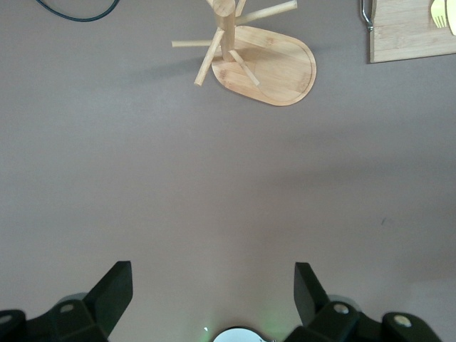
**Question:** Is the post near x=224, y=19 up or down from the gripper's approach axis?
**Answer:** up

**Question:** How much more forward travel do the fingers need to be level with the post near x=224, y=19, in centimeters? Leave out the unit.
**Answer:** 16.5

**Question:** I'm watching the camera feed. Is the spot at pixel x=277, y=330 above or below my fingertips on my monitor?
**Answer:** below

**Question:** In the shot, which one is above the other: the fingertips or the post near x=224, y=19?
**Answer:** the post near x=224, y=19

